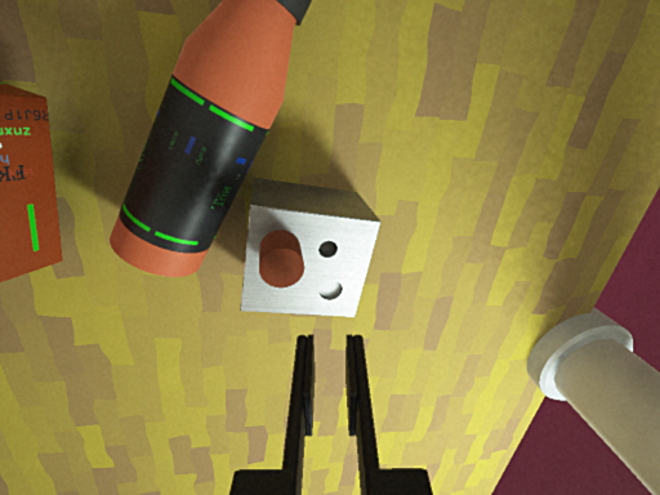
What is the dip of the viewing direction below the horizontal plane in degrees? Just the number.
62
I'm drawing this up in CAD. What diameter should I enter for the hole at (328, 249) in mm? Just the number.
10
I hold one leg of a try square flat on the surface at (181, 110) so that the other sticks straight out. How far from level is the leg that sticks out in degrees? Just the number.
58
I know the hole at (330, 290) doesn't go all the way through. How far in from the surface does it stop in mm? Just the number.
3
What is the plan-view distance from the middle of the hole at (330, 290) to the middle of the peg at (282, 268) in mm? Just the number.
37
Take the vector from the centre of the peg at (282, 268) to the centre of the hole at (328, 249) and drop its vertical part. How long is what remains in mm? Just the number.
24
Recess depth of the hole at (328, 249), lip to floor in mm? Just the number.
8
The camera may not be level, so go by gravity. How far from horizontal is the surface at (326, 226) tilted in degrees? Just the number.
0
